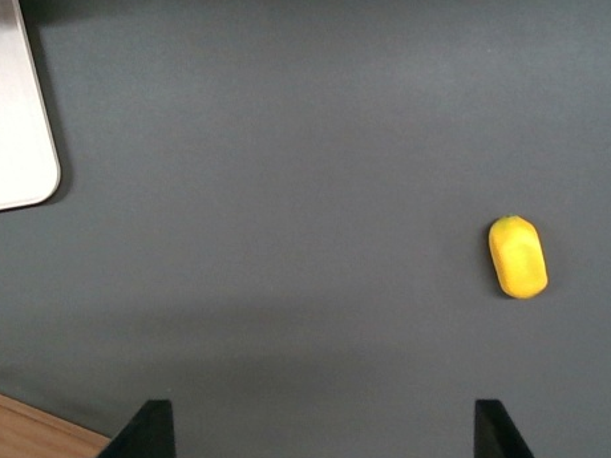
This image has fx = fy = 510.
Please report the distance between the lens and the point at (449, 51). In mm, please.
479 millimeters
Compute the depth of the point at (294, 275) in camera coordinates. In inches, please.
20.9 inches
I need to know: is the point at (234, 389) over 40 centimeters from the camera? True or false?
true
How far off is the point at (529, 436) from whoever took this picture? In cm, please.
52.7 centimeters
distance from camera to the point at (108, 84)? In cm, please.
52.7 centimeters
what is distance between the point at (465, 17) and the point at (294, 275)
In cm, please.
30.2 centimeters
